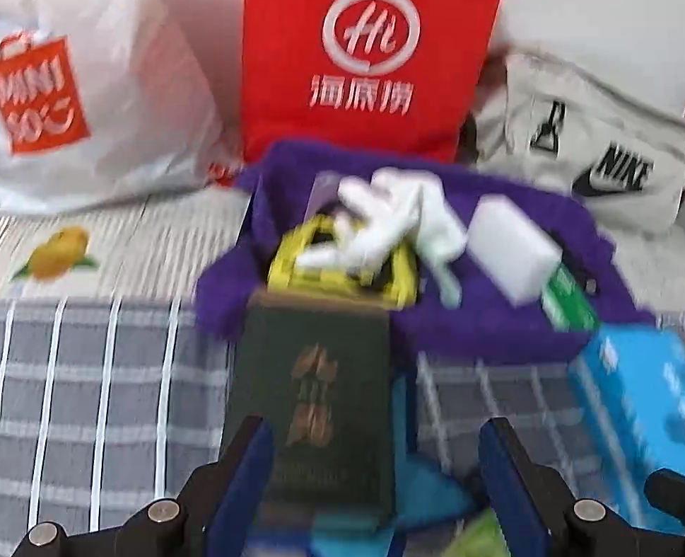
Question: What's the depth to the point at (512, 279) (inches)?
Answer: approx. 13.0 in

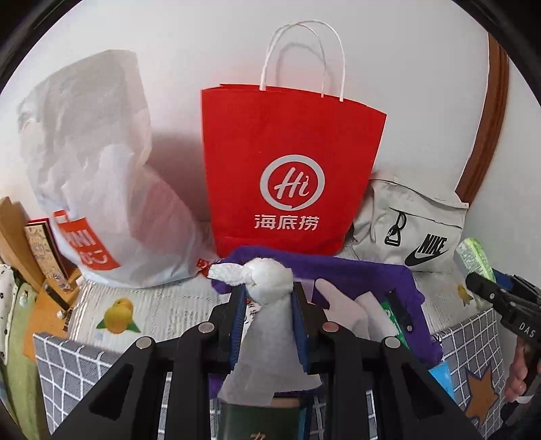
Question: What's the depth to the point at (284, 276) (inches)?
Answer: approx. 4.6 in

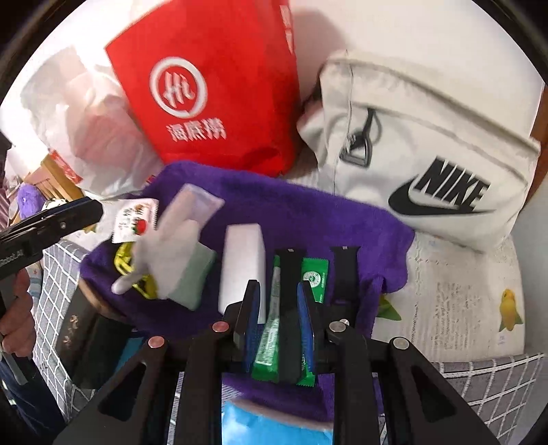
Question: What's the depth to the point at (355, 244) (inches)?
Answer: approx. 8.5 in

